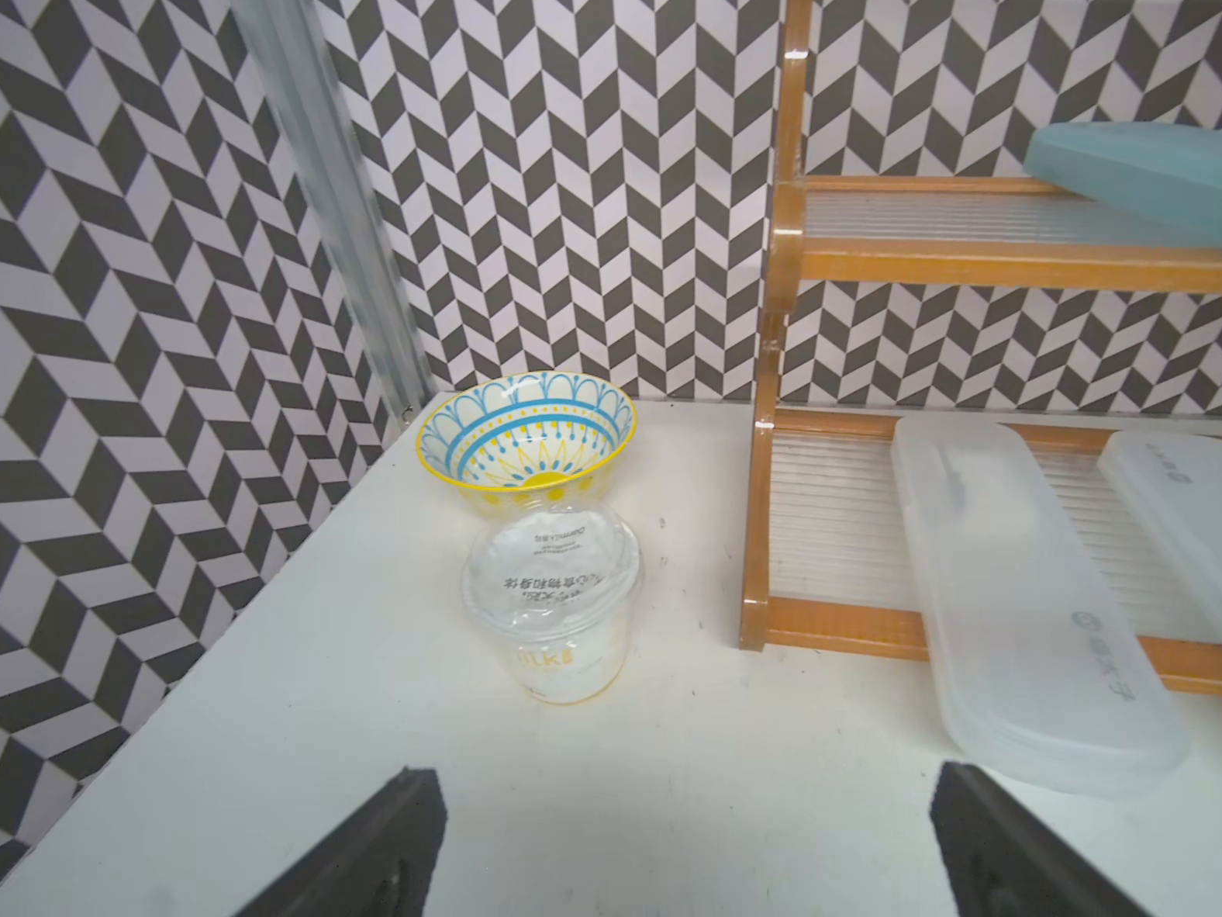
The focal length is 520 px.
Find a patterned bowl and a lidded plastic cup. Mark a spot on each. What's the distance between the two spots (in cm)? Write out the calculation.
Patterned bowl: at (526, 437), depth ≈ 38.4 cm
Lidded plastic cup: at (550, 624), depth ≈ 19.6 cm
Gap in the image plane ≈ 9.6 cm
Depth gap = 38.4 - 19.6 = 18.8 cm
Straight-line distance = √(gap in the image plane² + depth gap²) = √(9.6² + 18.8²) = 21.1 cm
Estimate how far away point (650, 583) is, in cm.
27.8
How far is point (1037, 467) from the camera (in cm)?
31.7
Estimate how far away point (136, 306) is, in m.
0.29
